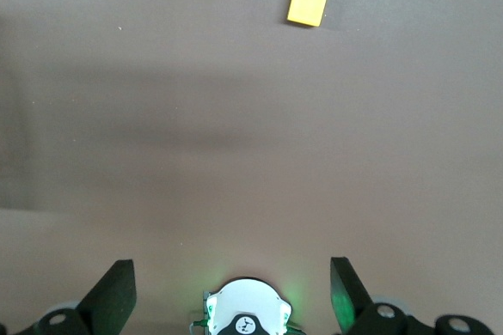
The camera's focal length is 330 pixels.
Measured left/right from the fingertips, the block at (307, 7) sits 9.3 centimeters right.
From the hand camera's perspective, the block at (307, 7) is offset from the gripper centerline by 22.2 centimeters up.
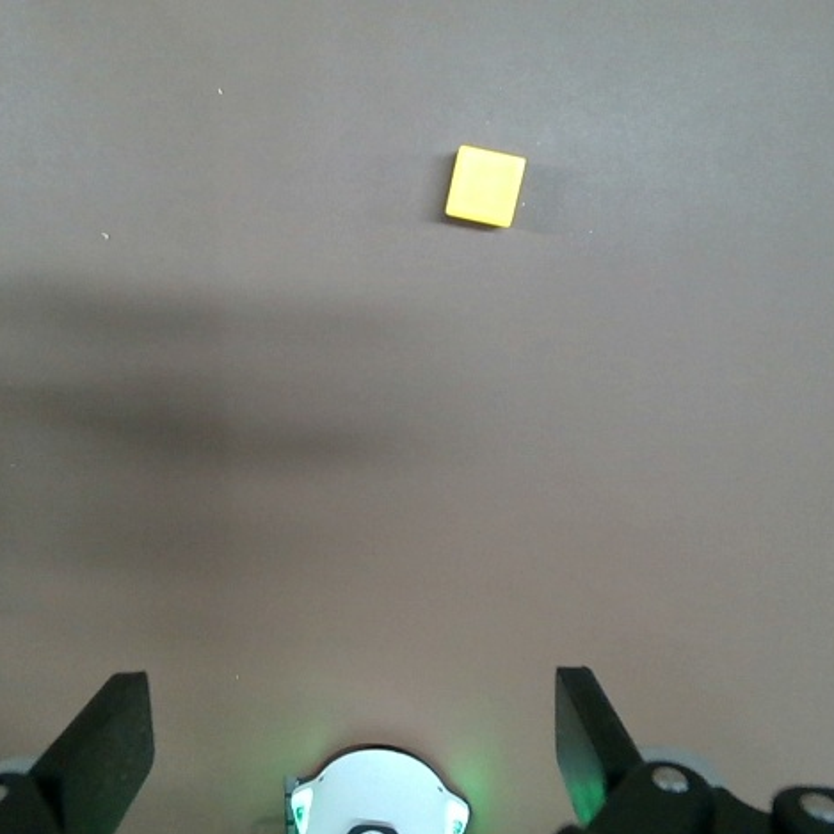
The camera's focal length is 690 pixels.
Measured left/right from the fingertips, the block at (488, 176) sits 8.0 centimeters right.
From the hand camera's perspective, the block at (488, 176) is offset from the gripper centerline by 20.5 centimeters up.
